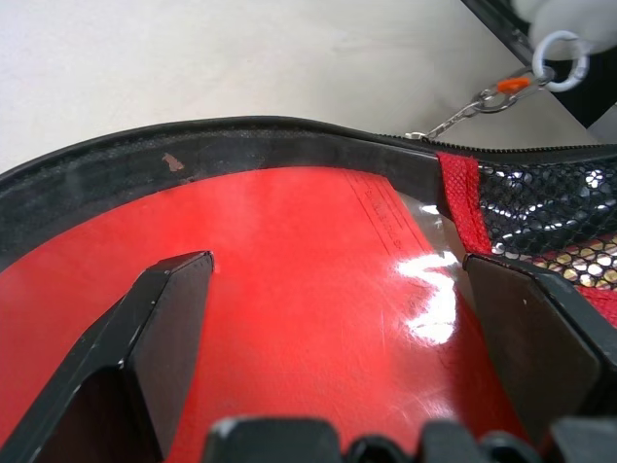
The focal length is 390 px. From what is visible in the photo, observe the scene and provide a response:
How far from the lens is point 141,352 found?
0.204 ft

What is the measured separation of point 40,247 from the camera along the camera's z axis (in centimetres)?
10.6

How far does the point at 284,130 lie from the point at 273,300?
60 millimetres

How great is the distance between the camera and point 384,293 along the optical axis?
0.359 feet

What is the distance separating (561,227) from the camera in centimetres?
11.7

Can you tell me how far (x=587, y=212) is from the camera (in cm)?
11.7

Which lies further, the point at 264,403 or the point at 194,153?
the point at 194,153

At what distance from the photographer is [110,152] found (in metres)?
0.118

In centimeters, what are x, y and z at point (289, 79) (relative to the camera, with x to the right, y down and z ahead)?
(-1.0, -8.0, 20.0)

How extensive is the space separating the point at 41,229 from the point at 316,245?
78 mm

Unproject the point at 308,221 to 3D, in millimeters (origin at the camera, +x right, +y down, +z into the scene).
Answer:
(0, -3, 122)

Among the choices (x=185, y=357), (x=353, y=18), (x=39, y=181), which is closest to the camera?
(x=185, y=357)

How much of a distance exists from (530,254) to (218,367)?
0.095 m

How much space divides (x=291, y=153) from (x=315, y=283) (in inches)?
1.88

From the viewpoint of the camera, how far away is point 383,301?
0.355 ft

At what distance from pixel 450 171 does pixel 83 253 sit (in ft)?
0.367

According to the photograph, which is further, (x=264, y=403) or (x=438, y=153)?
(x=438, y=153)

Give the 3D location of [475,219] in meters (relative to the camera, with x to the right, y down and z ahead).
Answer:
(0.051, -0.004, 0.117)

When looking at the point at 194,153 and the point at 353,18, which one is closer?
the point at 194,153

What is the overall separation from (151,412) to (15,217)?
7.6cm

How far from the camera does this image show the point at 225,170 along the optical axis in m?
0.128

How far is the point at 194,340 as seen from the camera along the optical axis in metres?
0.084

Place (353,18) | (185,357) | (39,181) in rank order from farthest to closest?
(353,18) > (39,181) > (185,357)
